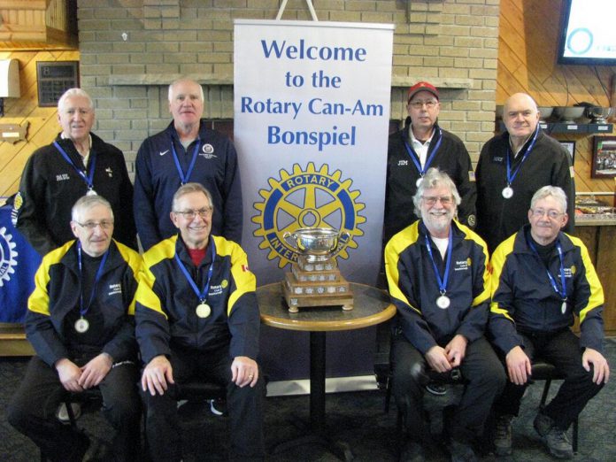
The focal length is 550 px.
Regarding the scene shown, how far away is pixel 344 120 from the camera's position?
9.80ft

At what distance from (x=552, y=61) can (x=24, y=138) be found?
4.27 meters

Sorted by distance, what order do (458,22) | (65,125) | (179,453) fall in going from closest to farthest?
1. (179,453)
2. (65,125)
3. (458,22)

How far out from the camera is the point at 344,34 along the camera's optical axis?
2896 mm

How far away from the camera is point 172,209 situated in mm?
2590

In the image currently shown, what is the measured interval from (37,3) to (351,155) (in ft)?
7.40

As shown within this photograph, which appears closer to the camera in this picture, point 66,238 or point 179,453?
point 179,453

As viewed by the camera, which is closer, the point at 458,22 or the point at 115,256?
the point at 115,256

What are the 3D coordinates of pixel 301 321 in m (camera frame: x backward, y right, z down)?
(-2.32, -0.03, 0.38)

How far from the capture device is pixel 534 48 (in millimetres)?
4430

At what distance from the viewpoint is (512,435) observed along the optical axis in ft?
9.08

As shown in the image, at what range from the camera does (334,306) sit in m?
2.50

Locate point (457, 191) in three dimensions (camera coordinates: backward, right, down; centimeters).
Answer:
(-272, 74, -19)

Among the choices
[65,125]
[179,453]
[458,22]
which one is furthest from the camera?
[458,22]

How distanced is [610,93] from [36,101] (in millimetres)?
4611

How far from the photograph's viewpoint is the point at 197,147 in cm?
278

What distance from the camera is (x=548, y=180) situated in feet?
9.66

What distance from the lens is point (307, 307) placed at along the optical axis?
8.13ft

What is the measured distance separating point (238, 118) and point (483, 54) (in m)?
1.95

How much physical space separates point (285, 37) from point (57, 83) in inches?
90.3

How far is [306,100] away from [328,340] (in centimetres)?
135

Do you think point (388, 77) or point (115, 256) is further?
point (388, 77)

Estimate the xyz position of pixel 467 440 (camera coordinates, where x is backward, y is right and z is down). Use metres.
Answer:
(-2.53, 0.73, 0.96)
